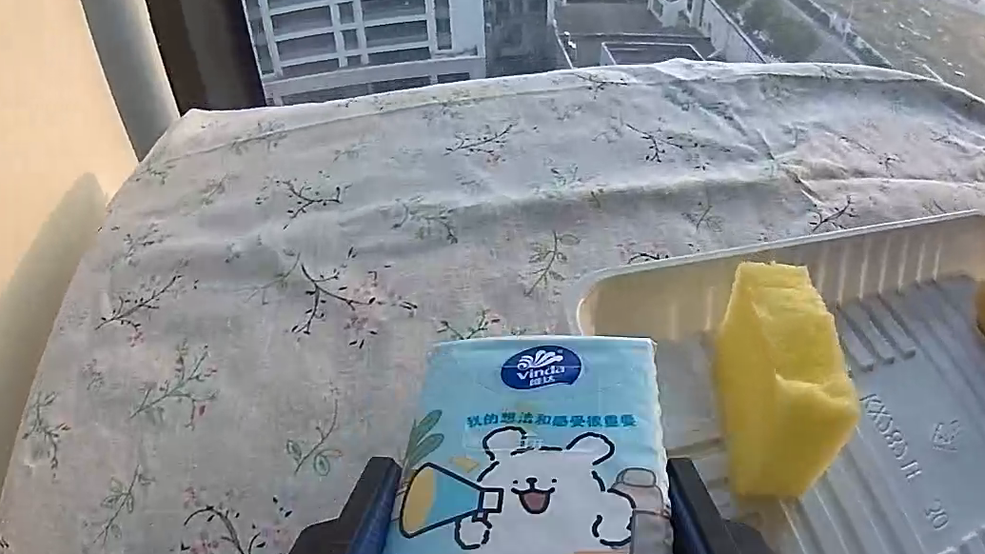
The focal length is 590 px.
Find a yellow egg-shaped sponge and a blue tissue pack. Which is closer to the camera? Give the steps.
Yellow egg-shaped sponge: at (788, 396), depth ≈ 14.5 cm
Blue tissue pack: at (529, 546), depth ≈ 9.3 cm
Compare the depths: 9.3 < 14.5
Closer: blue tissue pack
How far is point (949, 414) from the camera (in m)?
0.206
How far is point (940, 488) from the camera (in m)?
0.183
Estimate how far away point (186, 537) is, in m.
0.174
